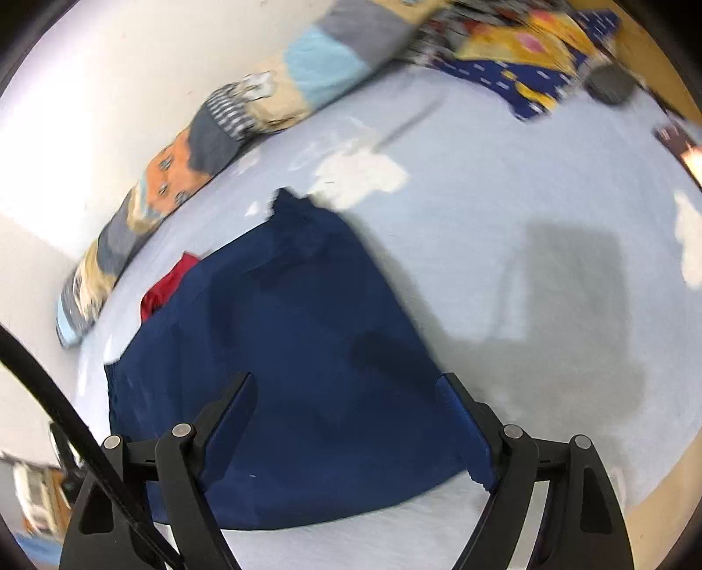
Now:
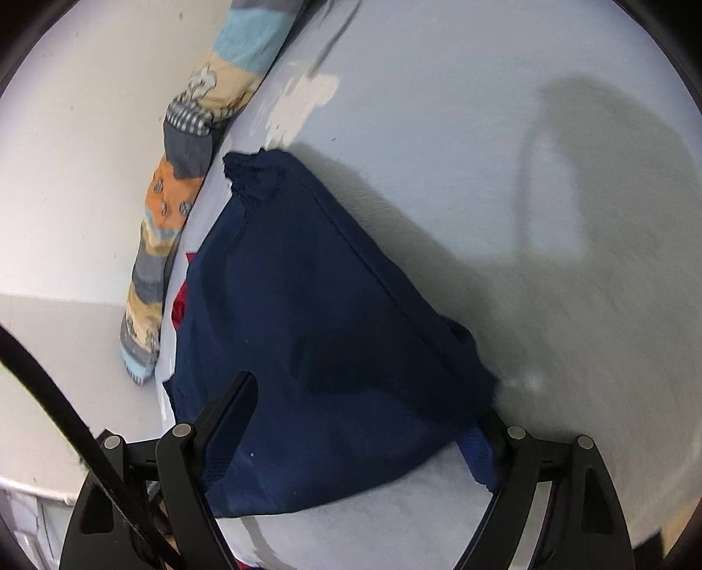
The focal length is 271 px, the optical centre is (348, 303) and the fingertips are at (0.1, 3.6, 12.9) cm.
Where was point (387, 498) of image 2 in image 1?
[374, 520]
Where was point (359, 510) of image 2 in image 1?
[344, 530]
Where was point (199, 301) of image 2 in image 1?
[198, 311]
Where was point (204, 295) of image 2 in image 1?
[208, 309]
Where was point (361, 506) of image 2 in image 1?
[347, 527]
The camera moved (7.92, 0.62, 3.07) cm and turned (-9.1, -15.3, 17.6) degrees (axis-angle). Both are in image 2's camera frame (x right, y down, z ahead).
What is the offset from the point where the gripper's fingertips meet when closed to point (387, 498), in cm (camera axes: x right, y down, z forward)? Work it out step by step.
Match in image 1: (374, 520)
Lens distortion: too large to triangulate
Depth by eye ≈ 11.6 cm
Right of the camera ≈ 2.1 cm
Down from the camera ≈ 10.4 cm
From the fingertips = (right, down, depth) − fingertips = (2.1, 10.4, 11.6) − (0.1, 3.6, 12.9) = (2.0, 6.8, -1.3) cm
Between the fingers? no
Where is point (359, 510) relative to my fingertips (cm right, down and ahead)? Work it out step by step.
Match in image 1: (344, 530)
Lens distortion: too large to triangulate
Depth by eye ≈ 12.8 cm
Right of the camera ≈ 0.7 cm
Down from the camera ≈ 12.5 cm
From the fingertips = (right, down, depth) − fingertips = (0.7, 12.5, 12.8) − (0.1, 3.6, 12.9) = (0.6, 8.9, -0.1) cm
Between the fingers? no
